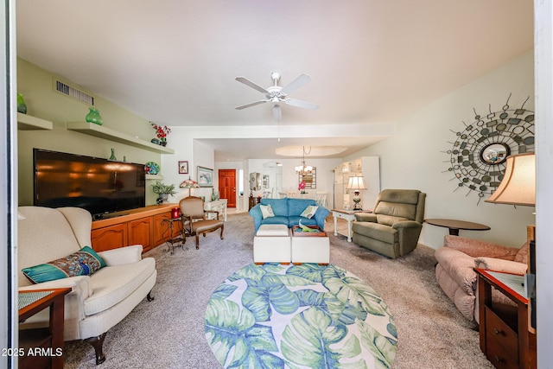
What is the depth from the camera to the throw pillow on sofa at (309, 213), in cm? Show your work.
Edges: (316, 205), (304, 217)
Real size parallel to the image plane ~ 34.1 cm
Size in the image = sqrt((316 - 304)**2 + (217 - 205)**2) = 17 px
Focal length ~ 180 px
Distance = focal length * real size / size in the image = 180 * 34.1 / 17 = 361.1 cm
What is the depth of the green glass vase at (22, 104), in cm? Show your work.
Edges: (21, 93), (22, 113)
Real size parallel to the image plane ~ 19.4 cm
Size in the image = sqrt((22 - 21)**2 + (113 - 93)**2) = 20 px
Distance = focal length * real size / size in the image = 180 * 19.4 / 20 = 174.6 cm
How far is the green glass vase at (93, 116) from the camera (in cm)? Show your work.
Edges: (93, 107), (93, 123)
Real size parallel to the image plane ~ 21.9 cm
Size in the image = 123 - 107 = 16 px
Distance = focal length * real size / size in the image = 180 * 21.9 / 16 = 246.4 cm
